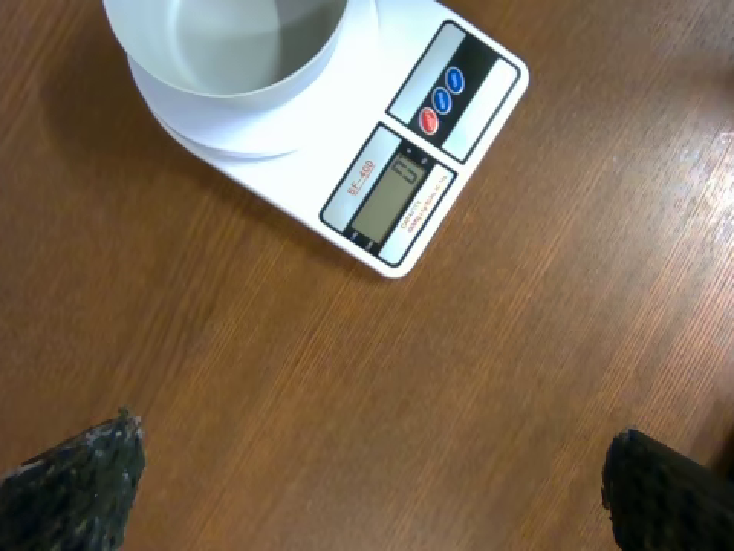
Question: Does the point at [259, 368] fall at a range of less than 770 mm from the camera? Return a boolean.
Answer: true

Question: what is distance of the point at [499, 144] to the camera
Answer: 307 mm.

Question: For this image, is the point at [127, 329] less than 220 mm away from the camera? Return a boolean.
Answer: false

Question: From where this photo was taken, how far away is the point at [329, 227]?
Answer: Maybe 289 mm.

Question: Determine the distance from the point at [662, 323] to the point at [499, 144].
Answer: 149 mm

Question: How far is the point at [620, 109] away from the point at [127, 329]?
Answer: approx 338 mm

